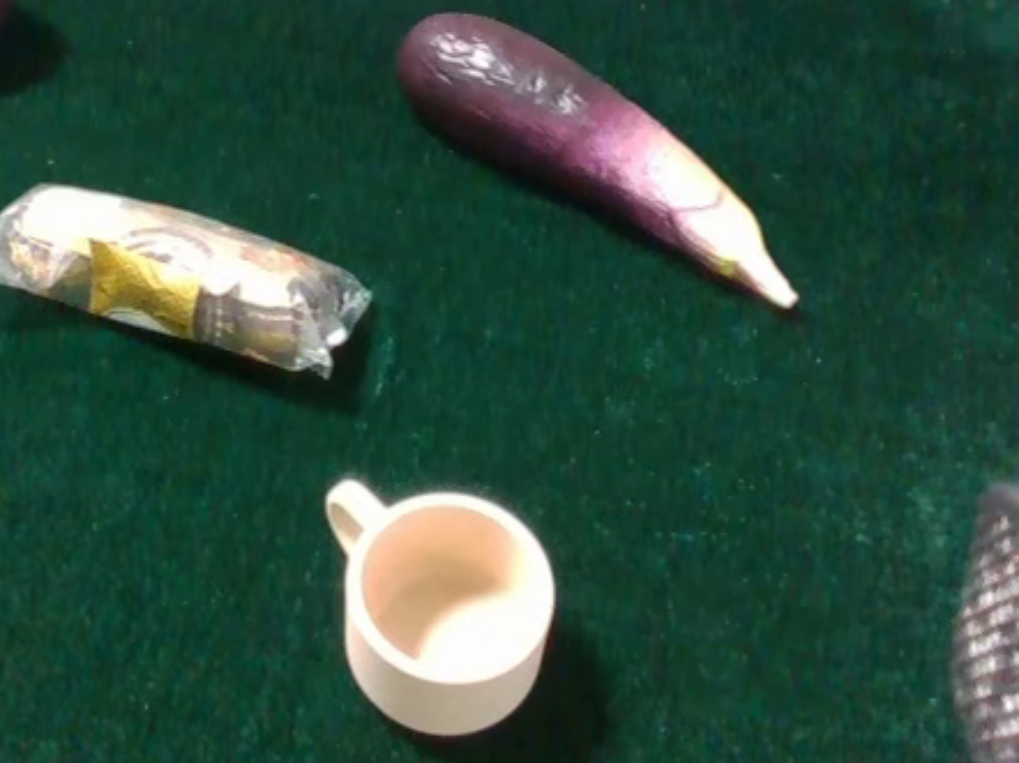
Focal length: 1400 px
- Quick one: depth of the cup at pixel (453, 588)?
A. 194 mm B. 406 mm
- B.
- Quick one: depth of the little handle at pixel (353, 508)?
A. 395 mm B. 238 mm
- A.
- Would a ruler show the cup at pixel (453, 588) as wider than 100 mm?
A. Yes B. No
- B.
